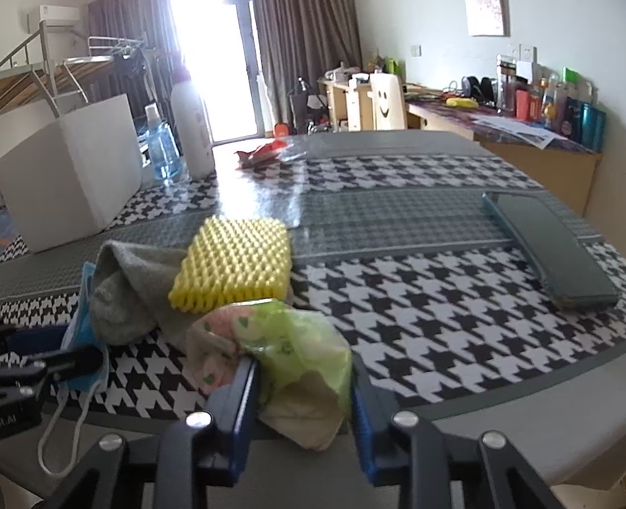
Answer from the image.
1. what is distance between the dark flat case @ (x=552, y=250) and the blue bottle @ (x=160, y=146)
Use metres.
roughly 0.518 metres
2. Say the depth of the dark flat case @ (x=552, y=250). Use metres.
About 0.185 metres.
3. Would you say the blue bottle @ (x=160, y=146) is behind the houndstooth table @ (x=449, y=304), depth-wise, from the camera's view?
yes
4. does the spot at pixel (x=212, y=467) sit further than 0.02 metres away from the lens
yes
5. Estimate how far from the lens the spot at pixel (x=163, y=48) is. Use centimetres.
273.0 centimetres or so.
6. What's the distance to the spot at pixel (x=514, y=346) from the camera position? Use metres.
I'd say 0.139 metres.
